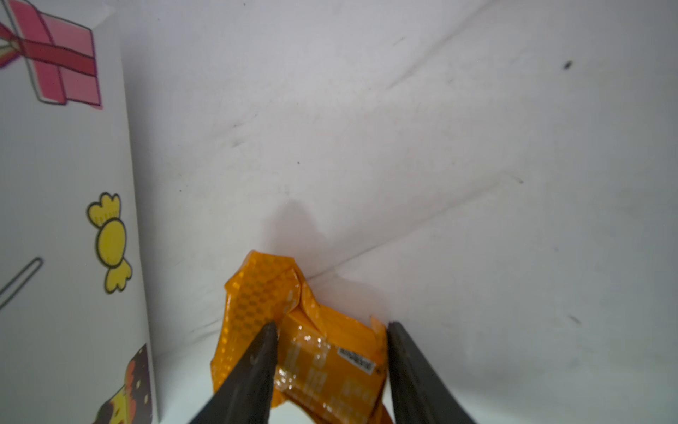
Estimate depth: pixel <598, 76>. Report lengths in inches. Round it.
3 in.
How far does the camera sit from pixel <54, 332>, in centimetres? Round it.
8 cm.
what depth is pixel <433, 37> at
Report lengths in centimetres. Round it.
8 cm.
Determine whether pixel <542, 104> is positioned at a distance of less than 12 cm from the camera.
Yes.
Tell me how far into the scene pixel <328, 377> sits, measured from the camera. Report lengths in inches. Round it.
3 in.
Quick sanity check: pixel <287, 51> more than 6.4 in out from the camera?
No.
